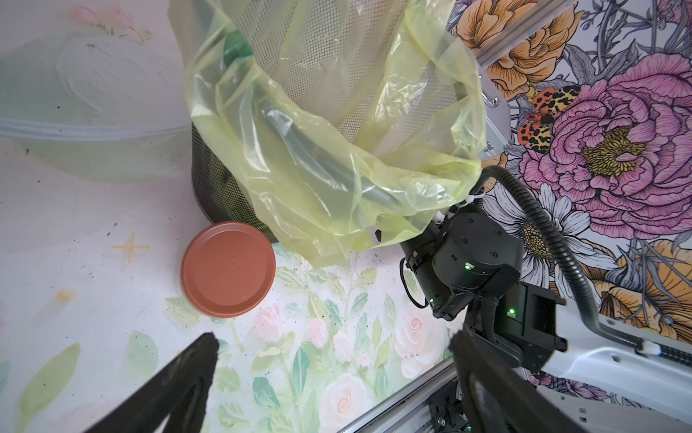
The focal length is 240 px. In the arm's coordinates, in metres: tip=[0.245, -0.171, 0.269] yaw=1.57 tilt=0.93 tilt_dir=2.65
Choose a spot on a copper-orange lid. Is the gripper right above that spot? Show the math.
Copper-orange lid: at (229, 262)
Spot straight below the gripper: (226, 311)
Error right in the image ≈ -0.021 m
Error up in the image ≈ 0.045 m
Image right, in the arm's axes = (cos(yaw), sin(yaw)) = (cos(1.57), sin(1.57)) = (0.001, 1.000)
Image up, in the arm's axes = (-sin(yaw), cos(yaw)) = (-1.000, 0.001)
Move = error right · image right + error up · image up = -0.021 · (0.001, 1.000) + 0.045 · (-1.000, 0.001) = (-0.045, -0.021) m
New position = tip + move = (0.245, -0.171) + (-0.045, -0.021) = (0.200, -0.192) m
Length of the move = √((-0.045)² + (-0.021)²) = 0.050 m
Lined up (within 0.02 m)? 0.050 ≥ 0.02, so no
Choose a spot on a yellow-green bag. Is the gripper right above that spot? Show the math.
Yellow-green bag: at (315, 140)
Spot straight below the gripper: (226, 311)
Error right in the image ≈ -0.016 m, ignoring height (the point only appears right of the landing spot because of the viewpoint)
Error up in the image ≈ 0.079 m
Image right, in the arm's axes = (cos(yaw), sin(yaw)) = (cos(1.57), sin(1.57)) = (0.001, 1.000)
Image up, in the arm's axes = (-sin(yaw), cos(yaw)) = (-1.000, 0.001)
Move = error right · image right + error up · image up = -0.016 · (0.001, 1.000) + 0.079 · (-1.000, 0.001) = (-0.079, -0.016) m
New position = tip + move = (0.245, -0.171) + (-0.079, -0.016) = (0.166, -0.187) m
Length of the move = √((-0.079)² + (-0.016)²) = 0.081 m
Lined up (within 0.02 m)? 0.081 ≥ 0.02, so no
